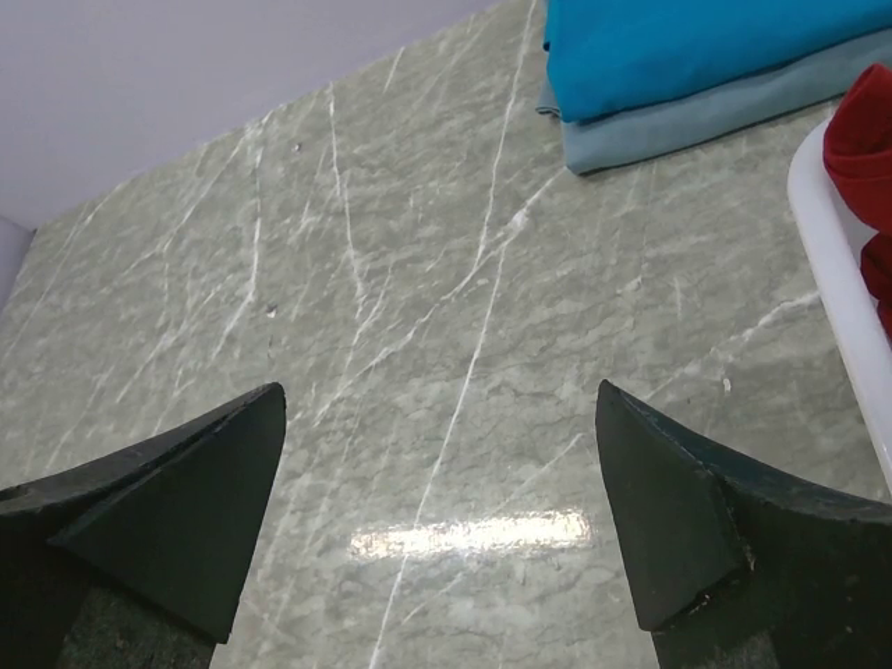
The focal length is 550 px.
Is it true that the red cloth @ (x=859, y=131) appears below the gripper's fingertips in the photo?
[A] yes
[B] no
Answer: [B]
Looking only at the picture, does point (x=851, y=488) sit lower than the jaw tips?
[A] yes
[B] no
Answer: [A]
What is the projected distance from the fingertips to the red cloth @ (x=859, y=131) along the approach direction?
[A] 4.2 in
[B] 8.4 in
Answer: [A]
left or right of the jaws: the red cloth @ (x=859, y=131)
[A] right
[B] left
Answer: [A]
